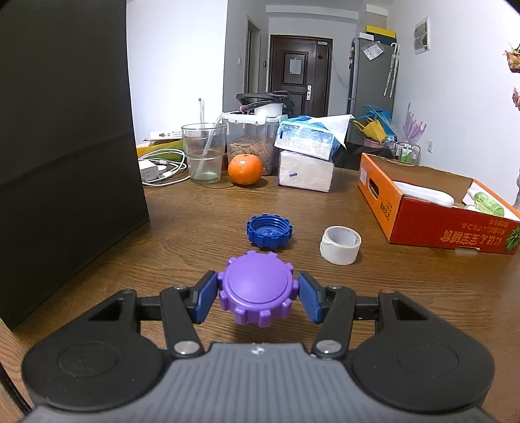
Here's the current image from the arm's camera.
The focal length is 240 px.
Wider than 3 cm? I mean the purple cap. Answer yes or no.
yes
